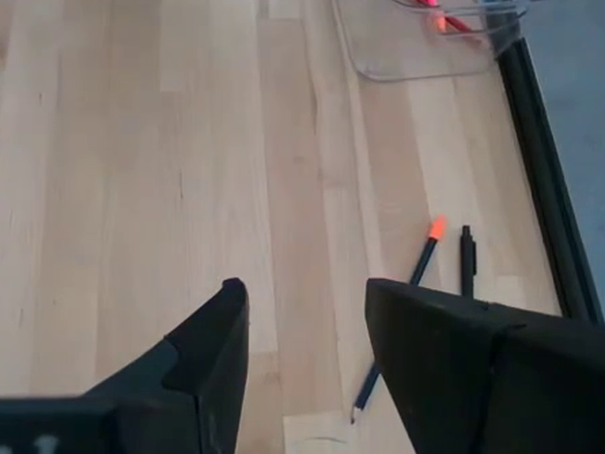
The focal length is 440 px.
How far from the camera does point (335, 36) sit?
441mm

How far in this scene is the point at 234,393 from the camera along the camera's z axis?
0.278 ft

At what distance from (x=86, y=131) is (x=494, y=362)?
39.8 cm

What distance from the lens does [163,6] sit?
42.6 cm

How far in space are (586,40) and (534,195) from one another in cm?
156.1

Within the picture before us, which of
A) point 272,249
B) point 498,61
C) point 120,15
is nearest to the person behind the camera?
point 272,249

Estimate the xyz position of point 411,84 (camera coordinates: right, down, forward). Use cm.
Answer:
(10.5, -13.9, 43.6)

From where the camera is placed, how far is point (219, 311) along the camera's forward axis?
8.3 cm

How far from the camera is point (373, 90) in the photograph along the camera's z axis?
0.43 m

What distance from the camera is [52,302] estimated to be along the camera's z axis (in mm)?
334

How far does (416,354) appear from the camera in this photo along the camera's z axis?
0.267ft

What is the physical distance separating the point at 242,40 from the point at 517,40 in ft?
0.90

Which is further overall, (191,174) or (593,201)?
(593,201)

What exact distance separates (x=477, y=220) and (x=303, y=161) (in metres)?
0.16

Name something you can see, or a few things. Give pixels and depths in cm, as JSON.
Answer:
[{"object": "orange-tipped pencil", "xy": [424, 260], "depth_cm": 38.0}]

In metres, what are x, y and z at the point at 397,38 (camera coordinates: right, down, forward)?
(0.095, -0.191, 0.450)

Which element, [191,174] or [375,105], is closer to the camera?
[191,174]

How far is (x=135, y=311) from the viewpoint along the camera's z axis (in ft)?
1.12
